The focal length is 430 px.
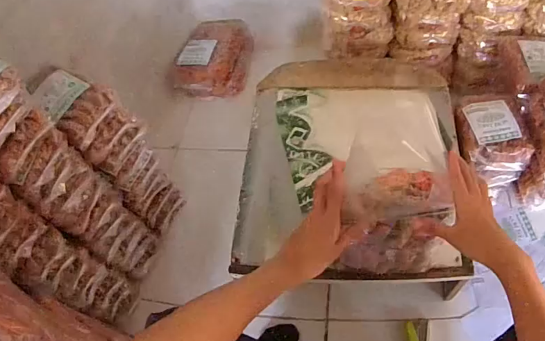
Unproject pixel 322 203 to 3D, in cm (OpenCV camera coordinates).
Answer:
(6.2, 4.1, 52.6)

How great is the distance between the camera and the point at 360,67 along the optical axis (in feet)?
2.640

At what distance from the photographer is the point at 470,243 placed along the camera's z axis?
0.411 meters

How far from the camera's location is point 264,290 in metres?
0.435

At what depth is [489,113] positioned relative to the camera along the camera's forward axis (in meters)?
0.742

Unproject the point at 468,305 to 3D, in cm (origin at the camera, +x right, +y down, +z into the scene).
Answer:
(37.3, 27.9, 74.8)

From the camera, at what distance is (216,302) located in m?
0.395

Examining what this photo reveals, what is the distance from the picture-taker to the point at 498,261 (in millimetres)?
378

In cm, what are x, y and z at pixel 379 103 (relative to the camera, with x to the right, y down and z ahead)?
(21.1, -13.0, 82.0)

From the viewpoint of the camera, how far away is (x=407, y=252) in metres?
0.574

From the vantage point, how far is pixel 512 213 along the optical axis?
2.706ft

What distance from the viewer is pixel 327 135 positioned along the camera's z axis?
2.625 ft
